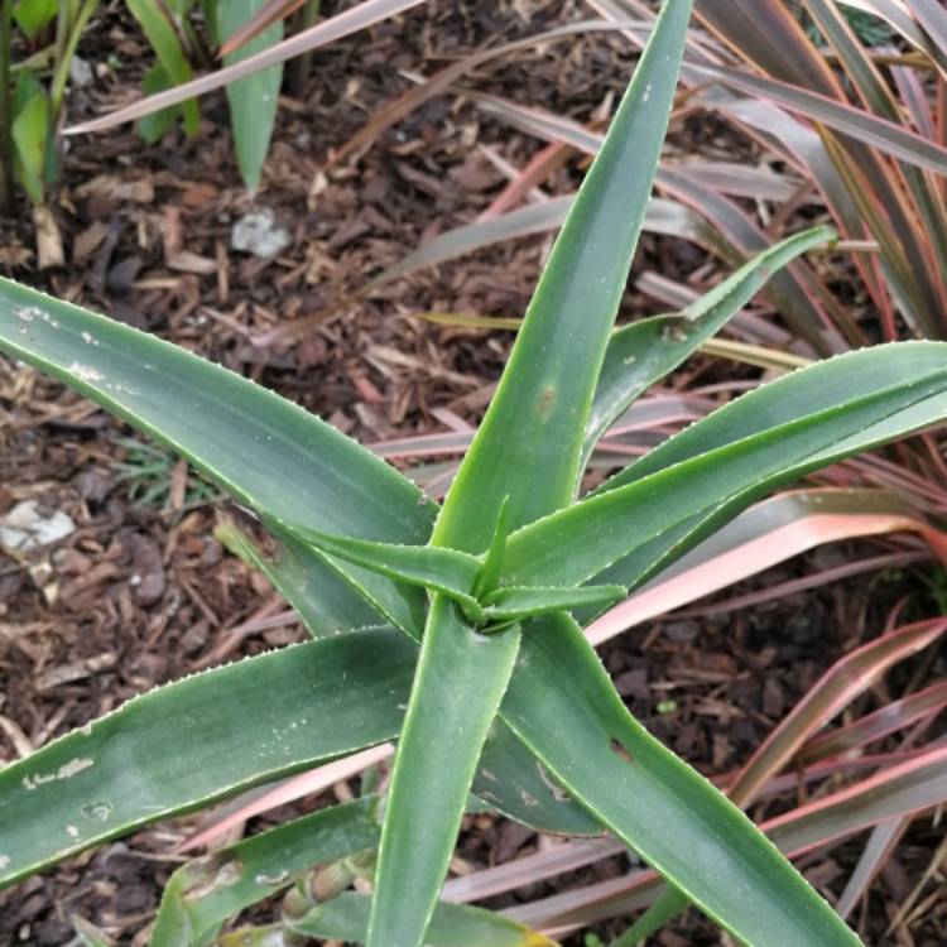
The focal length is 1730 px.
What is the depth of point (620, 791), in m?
0.823
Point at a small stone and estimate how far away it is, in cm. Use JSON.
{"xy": [259, 235], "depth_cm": 142.9}
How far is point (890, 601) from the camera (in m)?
1.325
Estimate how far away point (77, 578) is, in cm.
128.5
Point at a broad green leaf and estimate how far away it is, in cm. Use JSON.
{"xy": [682, 333], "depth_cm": 98.0}
